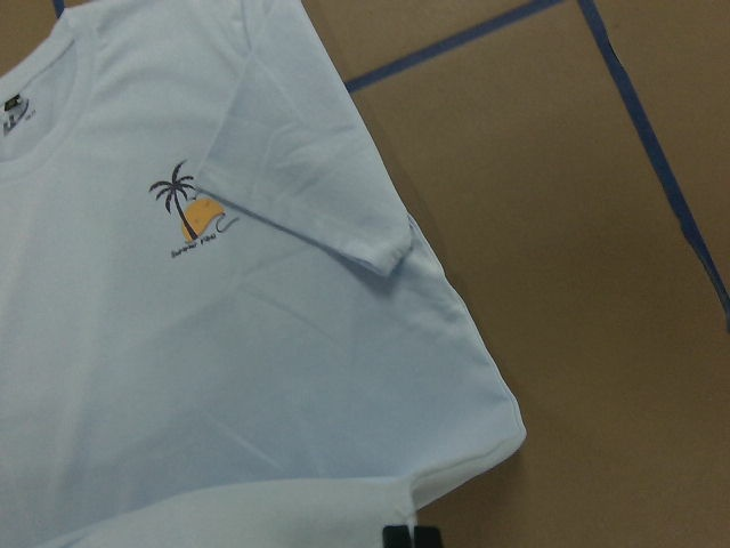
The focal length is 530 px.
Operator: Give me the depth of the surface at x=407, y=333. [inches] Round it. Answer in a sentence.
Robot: From the lens, the surface at x=407, y=333 is about 15 in away.
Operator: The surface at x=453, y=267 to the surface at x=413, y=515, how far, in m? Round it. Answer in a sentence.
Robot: The distance of the surface at x=453, y=267 from the surface at x=413, y=515 is about 0.20 m.
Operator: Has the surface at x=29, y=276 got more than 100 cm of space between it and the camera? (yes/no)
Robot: No.
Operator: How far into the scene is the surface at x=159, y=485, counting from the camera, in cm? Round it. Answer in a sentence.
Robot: The surface at x=159, y=485 appears at a camera distance of 39 cm.
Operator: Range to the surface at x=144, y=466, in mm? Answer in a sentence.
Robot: From the lens, the surface at x=144, y=466 is about 398 mm away.
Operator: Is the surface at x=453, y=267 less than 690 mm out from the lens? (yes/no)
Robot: Yes.
